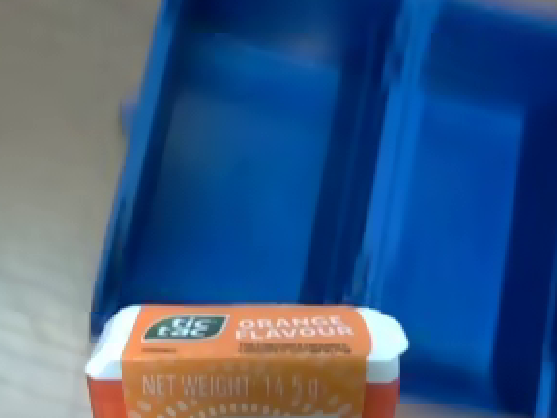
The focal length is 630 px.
Prompt: How much distance separates the camera from the point at <130, 389>, in millimeters?
Response: 68 mm.

Prompt: How much distance separates the camera from the point at <397, 91>, in millimeters?
Response: 251 mm.

Prompt: How much distance separates the camera from the point at <410, 268>, in millimeters?
Response: 322 mm.

Prompt: How much distance separates the camera from the point at <322, 246>, in millimeters?
Response: 289 mm.

Prompt: How much distance separates the camera from the point at <263, 105>, in millimeters?
Response: 324 mm.

Prompt: How much distance separates the camera from the point at <140, 167>, in millimeters?
Response: 222 mm.

